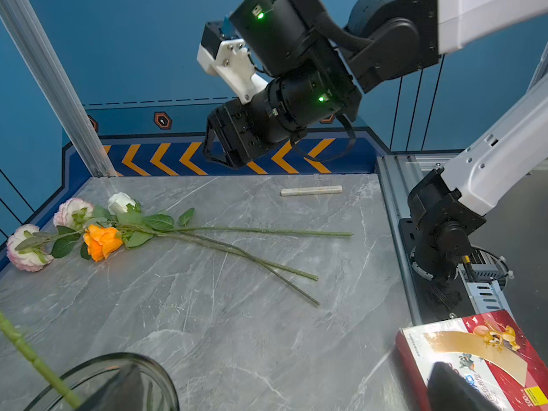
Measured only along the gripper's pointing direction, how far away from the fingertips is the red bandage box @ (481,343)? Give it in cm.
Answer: 17.5 cm
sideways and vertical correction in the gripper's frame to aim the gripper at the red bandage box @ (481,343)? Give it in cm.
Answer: right: 22.9 cm; down: 19.1 cm
